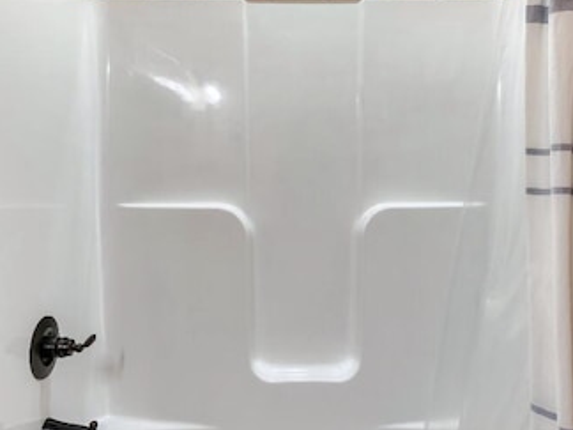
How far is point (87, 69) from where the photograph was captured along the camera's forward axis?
4.72ft

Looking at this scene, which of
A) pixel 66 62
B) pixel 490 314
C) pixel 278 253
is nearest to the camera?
pixel 490 314

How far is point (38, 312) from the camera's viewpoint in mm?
1184

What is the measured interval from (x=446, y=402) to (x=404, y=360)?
1.16 feet

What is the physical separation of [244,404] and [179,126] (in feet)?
2.73

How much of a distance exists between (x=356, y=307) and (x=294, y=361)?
246 mm

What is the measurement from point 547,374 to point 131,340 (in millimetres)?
1103

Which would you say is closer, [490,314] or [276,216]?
[490,314]

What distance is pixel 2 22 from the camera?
3.25 ft

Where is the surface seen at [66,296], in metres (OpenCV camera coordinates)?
(-0.56, 0.20, 1.33)

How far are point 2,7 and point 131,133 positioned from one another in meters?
0.55

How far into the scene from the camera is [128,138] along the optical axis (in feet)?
4.90

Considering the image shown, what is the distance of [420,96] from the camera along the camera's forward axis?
1.48m

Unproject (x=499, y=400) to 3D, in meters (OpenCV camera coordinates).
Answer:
(0.44, 0.38, 1.09)

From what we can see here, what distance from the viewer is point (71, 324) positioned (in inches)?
53.9

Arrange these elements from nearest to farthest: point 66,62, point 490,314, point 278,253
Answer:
point 490,314
point 66,62
point 278,253

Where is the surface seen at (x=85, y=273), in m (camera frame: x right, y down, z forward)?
(-0.56, 0.16, 1.46)

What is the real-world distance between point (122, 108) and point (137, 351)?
72 cm

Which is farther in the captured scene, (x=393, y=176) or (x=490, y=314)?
(x=393, y=176)

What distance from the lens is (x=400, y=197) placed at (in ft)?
4.96

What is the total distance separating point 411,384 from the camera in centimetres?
154

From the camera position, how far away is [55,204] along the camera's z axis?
4.14ft

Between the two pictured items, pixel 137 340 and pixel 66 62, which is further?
pixel 137 340
